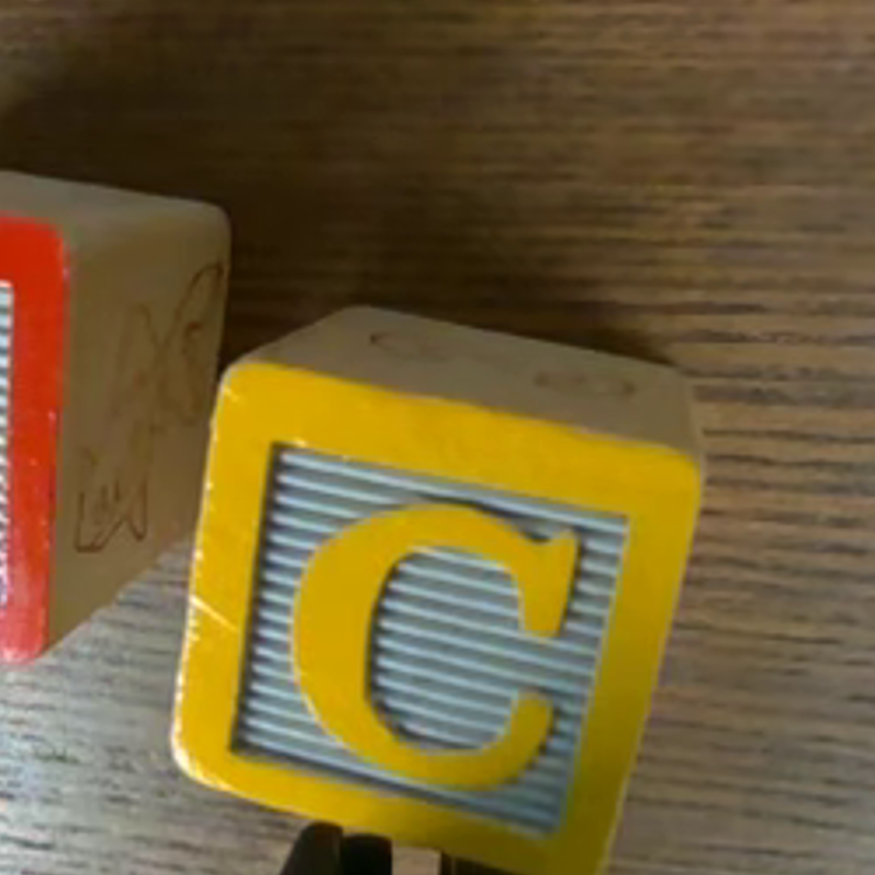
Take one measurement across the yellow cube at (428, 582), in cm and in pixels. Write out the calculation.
Real size ≈ 3.0 cm
Opposite edges: (202, 530), (662, 636)
Size in pixels = sqrt((662 - 202)^2 + (636 - 530)^2) = 472 px
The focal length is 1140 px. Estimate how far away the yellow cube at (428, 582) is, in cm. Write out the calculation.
Distance from the camera = focal length * real size / size in pixels = 1140 * 3.0 / 472 = 7.2 cm
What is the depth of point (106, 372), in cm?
7.9
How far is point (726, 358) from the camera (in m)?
0.09
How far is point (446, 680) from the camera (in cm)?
7.3
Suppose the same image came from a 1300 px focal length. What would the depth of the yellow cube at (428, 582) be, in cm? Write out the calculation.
Distance from the camera = focal length * real size / size in pixels = 1300 * 3.0 / 472 = 8.3 cm
